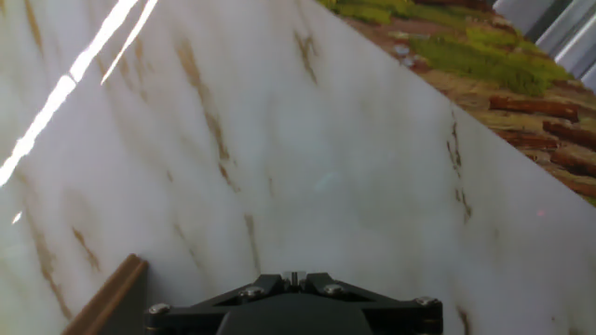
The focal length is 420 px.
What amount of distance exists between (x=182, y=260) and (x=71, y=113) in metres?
0.16

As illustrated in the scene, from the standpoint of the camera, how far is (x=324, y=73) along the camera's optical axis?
323mm

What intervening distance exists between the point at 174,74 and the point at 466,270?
27.4 centimetres

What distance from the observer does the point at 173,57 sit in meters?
0.34

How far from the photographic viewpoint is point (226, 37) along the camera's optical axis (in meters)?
0.34

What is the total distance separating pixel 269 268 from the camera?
0.34 meters

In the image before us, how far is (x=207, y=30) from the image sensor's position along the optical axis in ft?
1.11

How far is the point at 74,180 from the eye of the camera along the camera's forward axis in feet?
1.20

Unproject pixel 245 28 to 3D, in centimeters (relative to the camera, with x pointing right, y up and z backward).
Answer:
(-4.4, 10.7, -33.2)

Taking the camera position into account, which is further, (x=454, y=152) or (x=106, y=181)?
(x=106, y=181)

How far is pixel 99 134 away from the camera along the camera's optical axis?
360 millimetres

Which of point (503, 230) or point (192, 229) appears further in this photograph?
point (192, 229)

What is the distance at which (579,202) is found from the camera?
297 millimetres

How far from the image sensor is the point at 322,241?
0.33 metres

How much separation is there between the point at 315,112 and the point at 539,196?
173 millimetres

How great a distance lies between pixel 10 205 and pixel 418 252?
0.36m

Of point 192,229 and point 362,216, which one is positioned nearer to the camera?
point 362,216

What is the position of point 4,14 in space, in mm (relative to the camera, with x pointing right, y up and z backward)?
(-261, 131, -369)

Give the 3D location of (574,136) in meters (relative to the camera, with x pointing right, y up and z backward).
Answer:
(0.191, 0.019, -0.295)

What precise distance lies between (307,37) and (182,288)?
22.9 centimetres

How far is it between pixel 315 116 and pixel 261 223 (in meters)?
0.10
